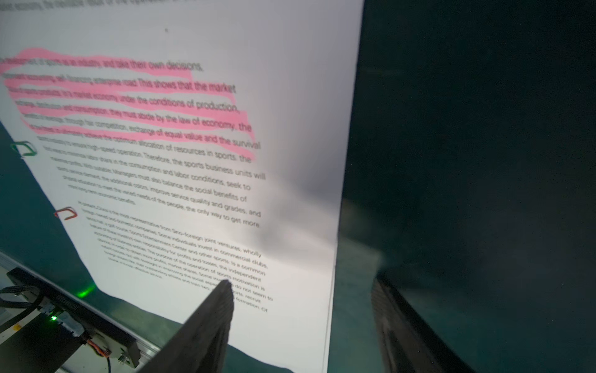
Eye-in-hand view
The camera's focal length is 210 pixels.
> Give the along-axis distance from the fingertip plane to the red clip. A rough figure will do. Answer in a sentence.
Measured along the approach axis, the fingertips are short of the red clip by 65 millimetres.
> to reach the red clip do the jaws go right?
nope
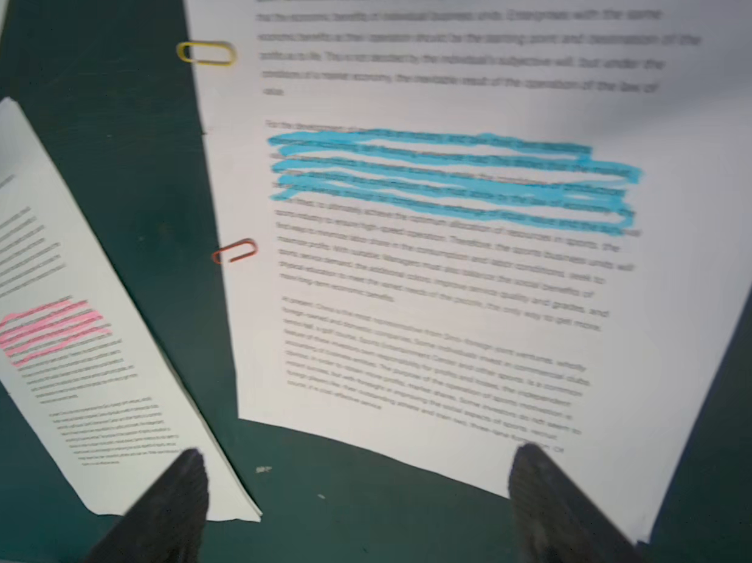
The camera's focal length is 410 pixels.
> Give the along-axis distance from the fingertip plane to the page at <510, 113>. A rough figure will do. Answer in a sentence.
Measured along the approach axis, the fingertips are short of the page at <510, 113> by 86 millimetres.
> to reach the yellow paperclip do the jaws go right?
nope
